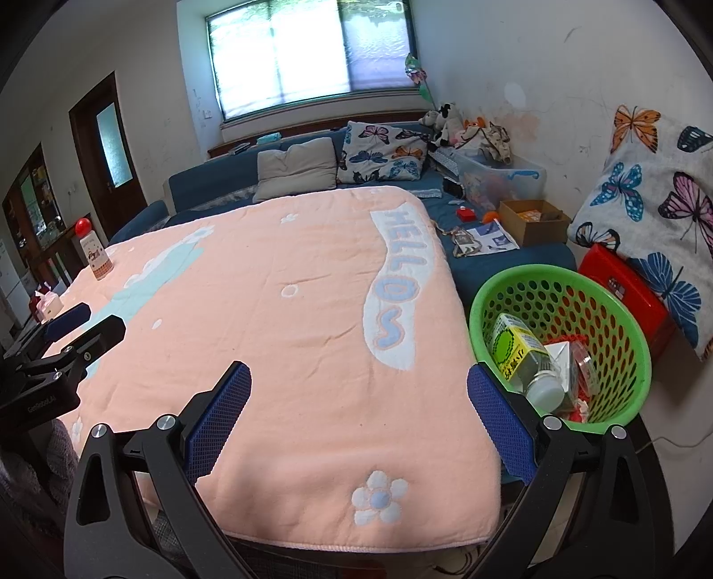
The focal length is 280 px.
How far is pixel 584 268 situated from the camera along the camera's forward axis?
50.6 cm

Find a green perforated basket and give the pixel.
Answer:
(624, 321)

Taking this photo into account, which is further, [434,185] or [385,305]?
[434,185]

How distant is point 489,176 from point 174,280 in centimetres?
114.9

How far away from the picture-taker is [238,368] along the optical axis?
0.09 meters

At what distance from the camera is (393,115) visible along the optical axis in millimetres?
2050

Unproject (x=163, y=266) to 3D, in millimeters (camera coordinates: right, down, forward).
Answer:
(-448, -48, 514)

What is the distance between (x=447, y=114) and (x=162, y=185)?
96.90 inches

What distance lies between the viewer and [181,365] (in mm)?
280

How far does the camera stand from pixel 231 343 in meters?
0.30

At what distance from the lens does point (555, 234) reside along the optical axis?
869 mm

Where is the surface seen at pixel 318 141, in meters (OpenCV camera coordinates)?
(-0.288, -1.043, 1.754)

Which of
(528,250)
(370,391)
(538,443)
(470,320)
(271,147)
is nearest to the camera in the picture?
(538,443)

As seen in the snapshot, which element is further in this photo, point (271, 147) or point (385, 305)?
point (271, 147)

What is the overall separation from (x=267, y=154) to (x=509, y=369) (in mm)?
2042

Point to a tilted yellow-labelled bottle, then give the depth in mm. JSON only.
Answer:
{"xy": [521, 356], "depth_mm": 253}

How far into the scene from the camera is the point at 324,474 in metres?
0.18

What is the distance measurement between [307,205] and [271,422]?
0.53 meters

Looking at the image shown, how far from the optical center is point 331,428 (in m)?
0.21
